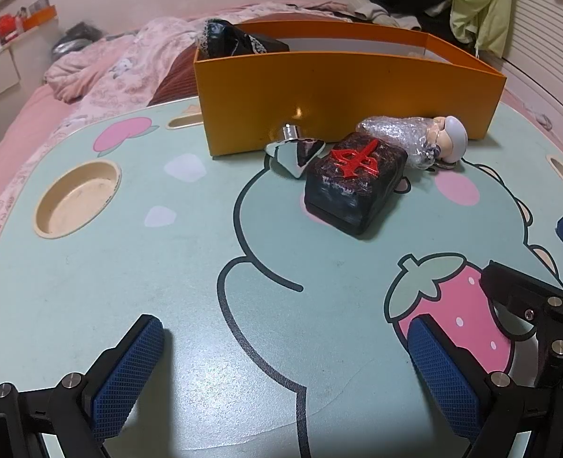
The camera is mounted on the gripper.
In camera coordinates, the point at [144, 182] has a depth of 0.174 metres.
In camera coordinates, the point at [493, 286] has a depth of 0.109 metres.
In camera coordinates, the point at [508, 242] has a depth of 0.138 metres.
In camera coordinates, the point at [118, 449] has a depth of 0.076 metres.
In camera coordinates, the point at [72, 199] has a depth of 0.177 metres.
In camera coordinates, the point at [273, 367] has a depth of 0.102 metres.
